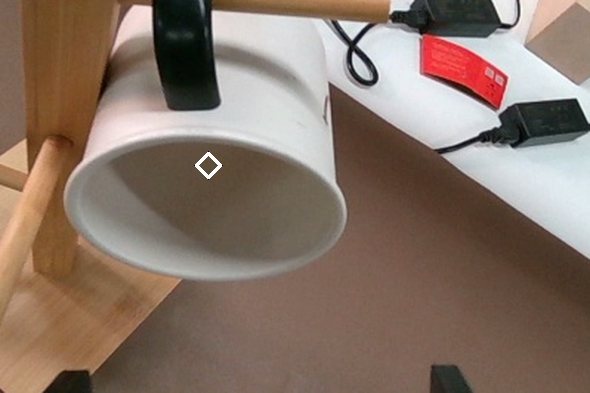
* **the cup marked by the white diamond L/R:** Left
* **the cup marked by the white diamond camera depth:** 235 mm
